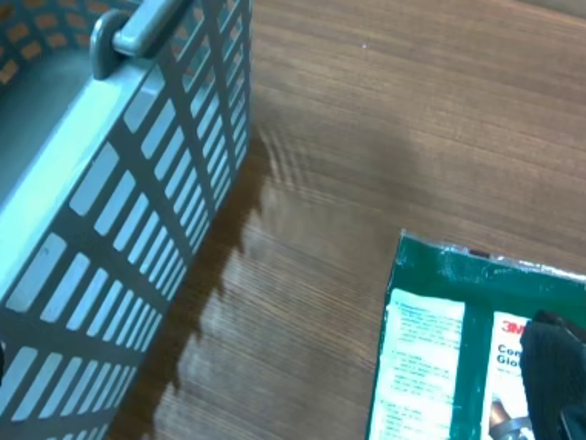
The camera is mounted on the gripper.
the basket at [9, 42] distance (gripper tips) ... 43.3 cm
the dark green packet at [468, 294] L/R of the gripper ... Right
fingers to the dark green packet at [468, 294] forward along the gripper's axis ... 21.7 cm
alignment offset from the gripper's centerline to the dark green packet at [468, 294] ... Right 15.1 cm, down 17.4 cm
